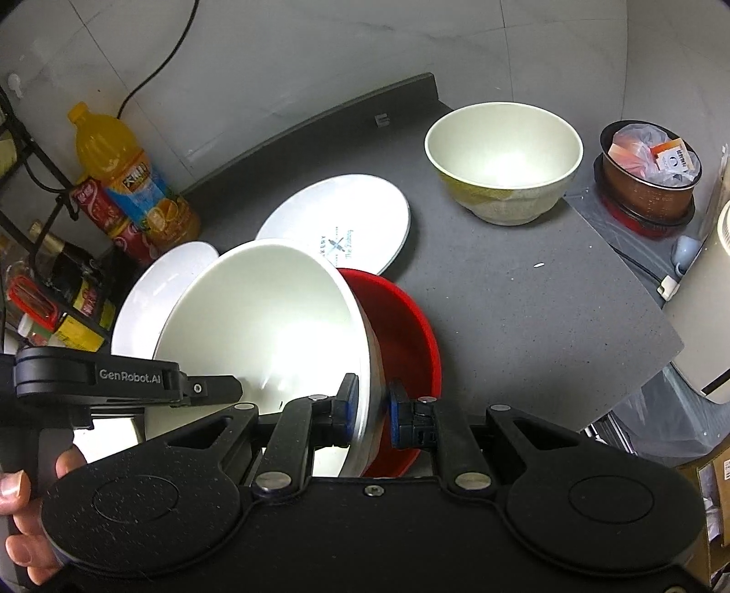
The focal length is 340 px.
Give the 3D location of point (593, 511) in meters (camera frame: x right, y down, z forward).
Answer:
(0.038, 0.036, 0.040)

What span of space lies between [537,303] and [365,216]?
0.200 m

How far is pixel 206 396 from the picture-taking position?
158 millimetres

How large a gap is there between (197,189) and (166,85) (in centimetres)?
18.2

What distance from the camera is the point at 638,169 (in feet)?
1.471

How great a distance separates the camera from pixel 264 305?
18.5 cm

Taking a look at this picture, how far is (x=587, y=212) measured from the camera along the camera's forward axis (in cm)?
57.6

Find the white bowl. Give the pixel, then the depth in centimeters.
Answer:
(264, 319), 19.0 centimeters

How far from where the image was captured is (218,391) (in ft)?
0.546

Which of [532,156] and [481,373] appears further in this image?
[532,156]

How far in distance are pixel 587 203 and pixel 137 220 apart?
32.08 inches

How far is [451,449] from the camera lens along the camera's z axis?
6.7cm

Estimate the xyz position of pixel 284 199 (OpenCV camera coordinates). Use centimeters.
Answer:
(-12.4, -14.0, 44.0)

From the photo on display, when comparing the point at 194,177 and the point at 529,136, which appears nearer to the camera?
the point at 529,136

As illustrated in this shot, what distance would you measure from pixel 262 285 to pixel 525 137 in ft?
1.016

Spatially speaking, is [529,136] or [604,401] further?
[529,136]

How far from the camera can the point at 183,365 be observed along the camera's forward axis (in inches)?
6.73

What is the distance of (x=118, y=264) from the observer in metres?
0.447
